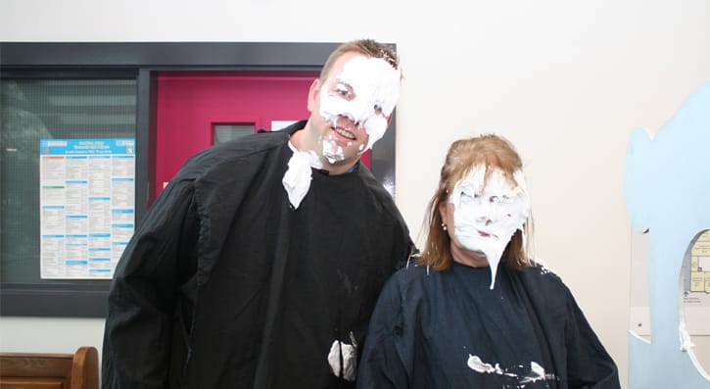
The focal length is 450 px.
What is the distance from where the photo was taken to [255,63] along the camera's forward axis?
1882 mm

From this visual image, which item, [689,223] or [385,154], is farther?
[385,154]

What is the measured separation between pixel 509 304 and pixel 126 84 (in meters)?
1.82

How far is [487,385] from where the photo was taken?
92cm

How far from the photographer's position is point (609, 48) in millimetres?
1874

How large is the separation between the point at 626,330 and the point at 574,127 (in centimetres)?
87

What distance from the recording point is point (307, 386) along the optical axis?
1018 mm

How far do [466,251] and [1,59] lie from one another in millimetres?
2123

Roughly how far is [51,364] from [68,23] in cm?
142

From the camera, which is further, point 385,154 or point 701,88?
point 385,154

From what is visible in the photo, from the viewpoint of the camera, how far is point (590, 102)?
188 cm

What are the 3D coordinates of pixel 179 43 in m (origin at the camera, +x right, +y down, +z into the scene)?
(-0.74, -0.63, 1.89)

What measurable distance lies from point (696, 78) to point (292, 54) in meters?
1.69

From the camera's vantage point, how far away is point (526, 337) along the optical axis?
95 centimetres

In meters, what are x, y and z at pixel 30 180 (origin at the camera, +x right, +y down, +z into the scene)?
(-1.45, -0.06, 2.02)

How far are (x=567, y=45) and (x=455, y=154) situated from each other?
117 cm

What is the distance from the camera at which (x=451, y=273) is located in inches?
40.9

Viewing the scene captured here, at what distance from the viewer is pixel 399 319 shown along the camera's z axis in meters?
0.98

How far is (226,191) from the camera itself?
1002 millimetres

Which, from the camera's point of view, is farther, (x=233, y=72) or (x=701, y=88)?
(x=233, y=72)

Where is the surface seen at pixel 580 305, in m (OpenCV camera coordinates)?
(0.94, 0.46, 1.89)
